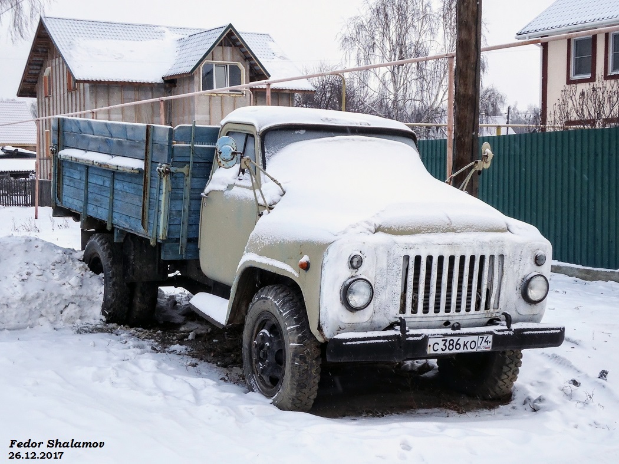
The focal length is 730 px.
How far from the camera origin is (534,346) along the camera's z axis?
15.9 ft

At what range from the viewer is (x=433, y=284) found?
15.0 ft

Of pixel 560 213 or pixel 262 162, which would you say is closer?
pixel 262 162

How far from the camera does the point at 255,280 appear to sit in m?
5.44

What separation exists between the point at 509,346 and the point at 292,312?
4.73 feet

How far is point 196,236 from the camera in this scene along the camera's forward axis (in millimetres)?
6516

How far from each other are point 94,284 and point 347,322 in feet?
14.2

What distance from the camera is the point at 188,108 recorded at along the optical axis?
85.7 feet

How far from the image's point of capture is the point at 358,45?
31.4 meters

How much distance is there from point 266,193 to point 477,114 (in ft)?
8.48

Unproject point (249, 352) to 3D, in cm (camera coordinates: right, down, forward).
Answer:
(-43, 86, 523)

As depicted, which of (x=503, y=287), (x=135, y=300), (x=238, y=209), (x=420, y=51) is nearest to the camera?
(x=503, y=287)

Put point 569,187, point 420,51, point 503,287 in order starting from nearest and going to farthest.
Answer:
point 503,287 → point 569,187 → point 420,51

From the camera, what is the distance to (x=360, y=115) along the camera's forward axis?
630 centimetres

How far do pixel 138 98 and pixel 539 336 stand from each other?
2442 centimetres

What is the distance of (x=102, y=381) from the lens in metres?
5.16

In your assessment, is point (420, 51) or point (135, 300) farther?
point (420, 51)

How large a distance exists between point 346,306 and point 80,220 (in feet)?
16.1

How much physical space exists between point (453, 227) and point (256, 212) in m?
1.54

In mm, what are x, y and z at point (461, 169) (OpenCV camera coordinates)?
(1339, -551, 6426)

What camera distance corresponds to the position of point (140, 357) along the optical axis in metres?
6.03

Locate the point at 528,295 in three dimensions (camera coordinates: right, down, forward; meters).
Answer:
(1.47, 0.43, 4.88)
